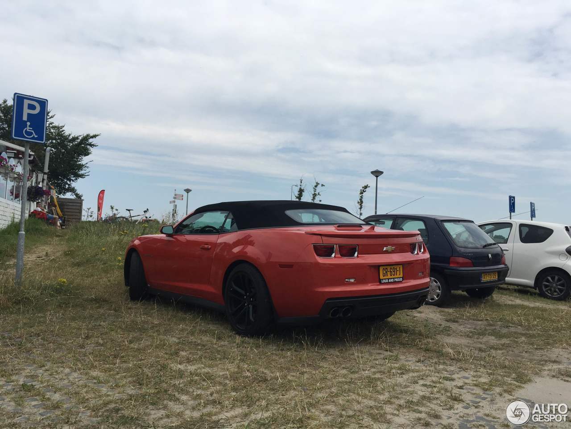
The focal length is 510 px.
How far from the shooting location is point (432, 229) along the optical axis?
27.0 ft

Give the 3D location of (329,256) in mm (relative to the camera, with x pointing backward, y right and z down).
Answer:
(-4727, 415, 394)

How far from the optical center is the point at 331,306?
183 inches

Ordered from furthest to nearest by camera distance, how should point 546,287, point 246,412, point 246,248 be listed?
point 546,287 > point 246,248 > point 246,412

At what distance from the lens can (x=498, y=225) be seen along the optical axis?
412 inches

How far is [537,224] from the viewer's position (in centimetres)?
995

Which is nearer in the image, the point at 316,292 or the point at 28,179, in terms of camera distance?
the point at 316,292

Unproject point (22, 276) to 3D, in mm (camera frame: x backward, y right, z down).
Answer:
(-8367, -4349, 1023)

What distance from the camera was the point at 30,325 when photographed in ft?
18.7

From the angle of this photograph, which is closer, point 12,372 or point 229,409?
point 229,409

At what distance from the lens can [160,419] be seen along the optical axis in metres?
3.11

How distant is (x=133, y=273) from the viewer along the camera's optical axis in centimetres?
731

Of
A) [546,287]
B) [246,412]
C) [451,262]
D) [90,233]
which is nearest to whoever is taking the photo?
[246,412]

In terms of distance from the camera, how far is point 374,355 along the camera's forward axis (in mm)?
4730

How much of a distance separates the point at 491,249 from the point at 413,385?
5048 millimetres

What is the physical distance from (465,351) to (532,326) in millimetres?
2022

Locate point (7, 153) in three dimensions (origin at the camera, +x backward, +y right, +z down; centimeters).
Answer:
(-1855, -1021, -224)

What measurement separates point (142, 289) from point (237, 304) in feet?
7.97

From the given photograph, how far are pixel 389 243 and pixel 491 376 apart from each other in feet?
5.19

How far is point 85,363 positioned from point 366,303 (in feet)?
8.39

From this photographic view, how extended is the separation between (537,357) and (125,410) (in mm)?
3850

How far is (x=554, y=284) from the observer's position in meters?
9.47

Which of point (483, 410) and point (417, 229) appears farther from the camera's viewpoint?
point (417, 229)
